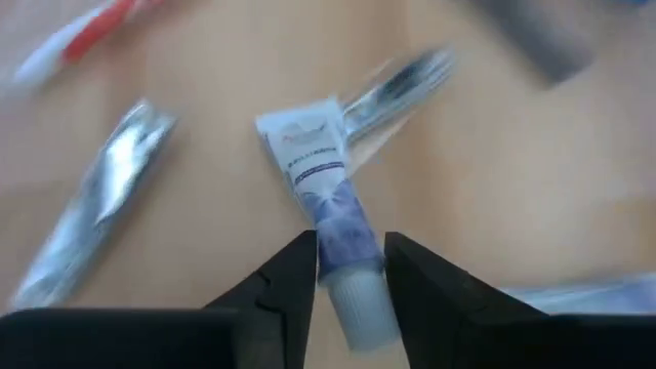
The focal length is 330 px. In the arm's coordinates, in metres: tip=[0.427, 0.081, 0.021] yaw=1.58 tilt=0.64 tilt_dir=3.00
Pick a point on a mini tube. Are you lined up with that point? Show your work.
Mini tube: at (333, 209)
Spot straight below the gripper: (358, 241)
Error right in the image ≈ -0.009 m
Error up in the image ≈ 0.010 m
Image right, in the arm's axes = (cos(yaw), sin(yaw)) = (cos(1.58), sin(1.58)) = (-0.009, 1.000)
Image up, in the arm's axes = (-sin(yaw), cos(yaw)) = (-1.000, -0.009)
Move = error right × image right + error up × image up = -0.009 × (-0.009, 1.000) + 0.010 × (-1.000, -0.009) = (-0.010, -0.009) m
Target = tip + move = (0.427, 0.081) + (-0.010, -0.009) = (0.417, 0.072) m
Distance to move = √((-0.010)² + (-0.009)²) = 0.013 m
Lined up (within 0.02 m)? 0.013 < 0.02, so yes
